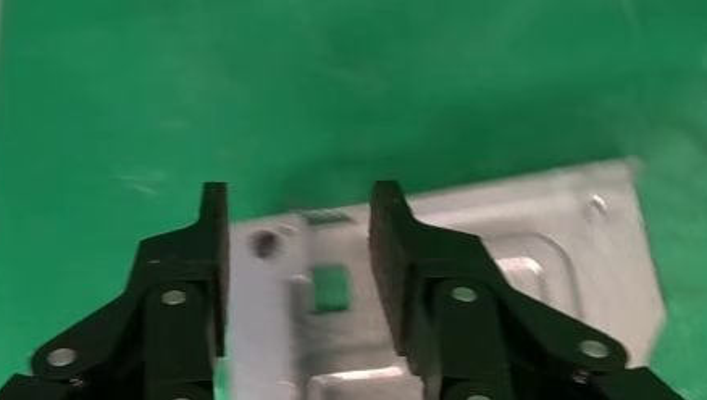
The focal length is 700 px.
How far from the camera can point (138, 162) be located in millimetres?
243

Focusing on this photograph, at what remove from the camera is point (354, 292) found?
0.647 ft

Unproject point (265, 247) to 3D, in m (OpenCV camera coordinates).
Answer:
(-0.025, 0.013, 0.196)

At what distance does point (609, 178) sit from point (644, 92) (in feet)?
0.095

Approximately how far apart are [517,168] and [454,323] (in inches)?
4.40

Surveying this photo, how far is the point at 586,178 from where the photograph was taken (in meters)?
0.210

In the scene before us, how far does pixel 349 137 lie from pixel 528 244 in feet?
0.212

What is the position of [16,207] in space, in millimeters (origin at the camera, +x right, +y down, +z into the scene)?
(-125, 3, 247)

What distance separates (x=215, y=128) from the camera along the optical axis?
24.0cm

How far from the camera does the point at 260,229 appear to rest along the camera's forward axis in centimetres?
19.2

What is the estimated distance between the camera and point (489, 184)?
0.215 m

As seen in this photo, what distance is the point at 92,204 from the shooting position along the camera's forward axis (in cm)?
24.2

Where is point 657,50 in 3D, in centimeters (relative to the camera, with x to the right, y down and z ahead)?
(8.8, -4.4, 21.9)

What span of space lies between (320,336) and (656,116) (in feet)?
0.377

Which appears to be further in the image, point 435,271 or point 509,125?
point 509,125

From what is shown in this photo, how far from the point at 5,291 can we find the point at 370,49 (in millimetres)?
155

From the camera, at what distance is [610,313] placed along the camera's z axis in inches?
7.82

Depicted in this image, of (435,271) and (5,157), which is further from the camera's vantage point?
(5,157)

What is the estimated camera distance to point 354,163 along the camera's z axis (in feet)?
0.746

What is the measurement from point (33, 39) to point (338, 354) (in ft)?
0.585
